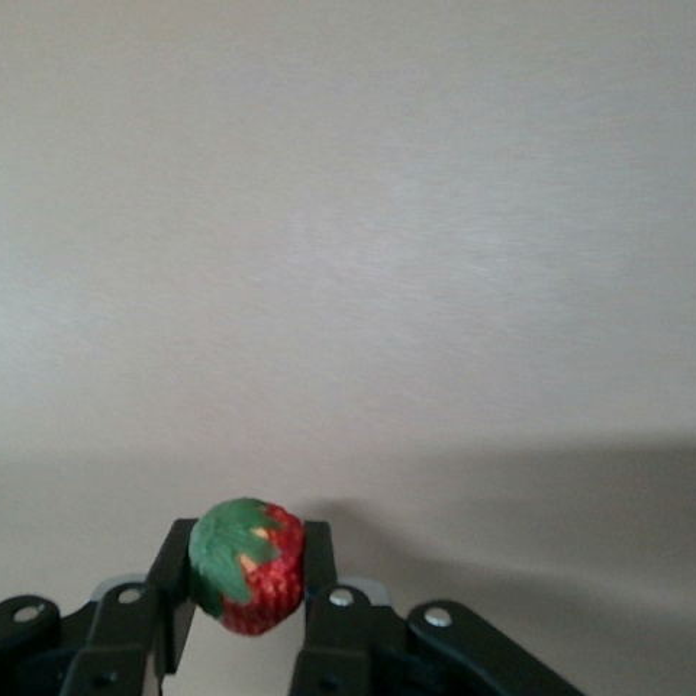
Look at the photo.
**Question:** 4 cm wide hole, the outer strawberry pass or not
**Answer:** yep

